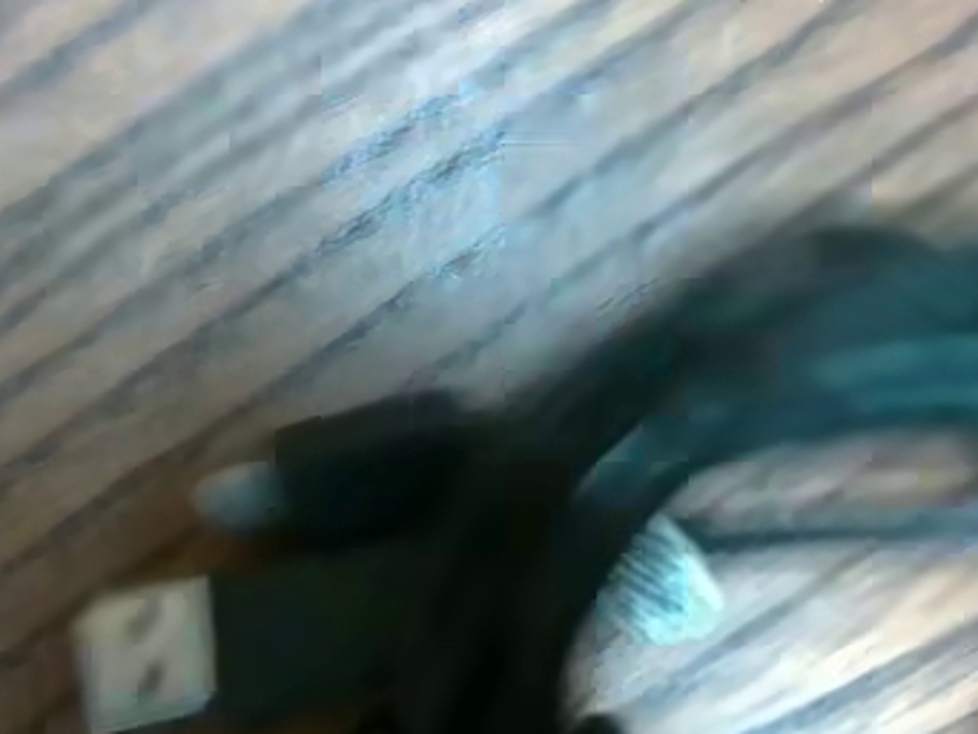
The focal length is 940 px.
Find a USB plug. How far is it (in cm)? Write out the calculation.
Location: (147, 663)
Opposite edges: (82, 678), (409, 616)
Apparent size = √((409 - 82)² + (678 - 616)²) = 333 px
Physical size ≈ 3.3 cm
Depth = focal length × physical size / apparent size = 940 × 3.3 / 333 = 9.3 cm
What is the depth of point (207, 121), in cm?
9.7
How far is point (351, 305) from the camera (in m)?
0.099
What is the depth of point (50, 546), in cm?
9.6
